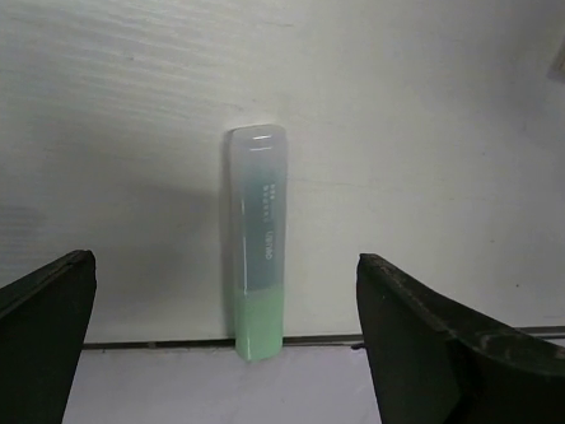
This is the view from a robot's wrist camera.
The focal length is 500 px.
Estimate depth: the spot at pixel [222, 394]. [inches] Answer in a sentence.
Along the camera's viewing axis, the spot at pixel [222, 394] is 10.6in out.
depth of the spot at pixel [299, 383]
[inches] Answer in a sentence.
Relative to the camera, the spot at pixel [299, 383] sits at a depth of 11.5in.
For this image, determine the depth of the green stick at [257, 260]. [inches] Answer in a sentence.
In this image, the depth of the green stick at [257, 260] is roughly 8.6in.
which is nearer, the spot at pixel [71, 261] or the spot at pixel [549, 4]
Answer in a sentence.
Of the spot at pixel [71, 261] and the spot at pixel [549, 4], the camera is closer to the spot at pixel [71, 261].
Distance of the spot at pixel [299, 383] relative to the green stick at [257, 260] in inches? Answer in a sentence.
The distance from the green stick at [257, 260] to the spot at pixel [299, 383] is 4.3in.
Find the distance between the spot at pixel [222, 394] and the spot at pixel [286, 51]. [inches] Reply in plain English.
Straight-line distance, the spot at pixel [222, 394] to the spot at pixel [286, 51]: 7.2in.
